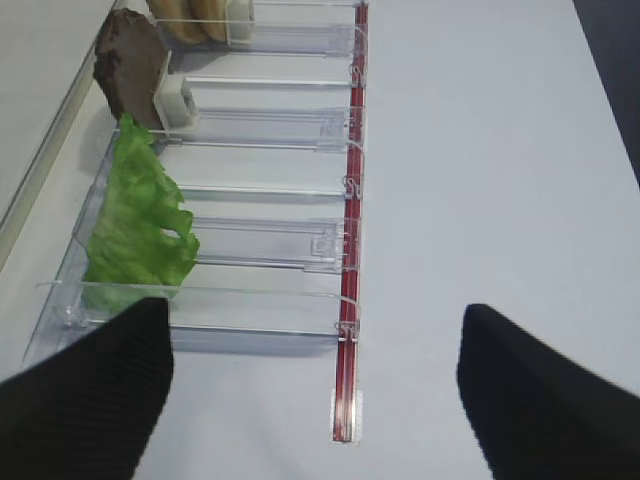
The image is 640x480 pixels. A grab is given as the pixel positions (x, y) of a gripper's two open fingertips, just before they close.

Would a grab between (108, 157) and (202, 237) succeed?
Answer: Yes

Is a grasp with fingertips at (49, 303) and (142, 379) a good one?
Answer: No

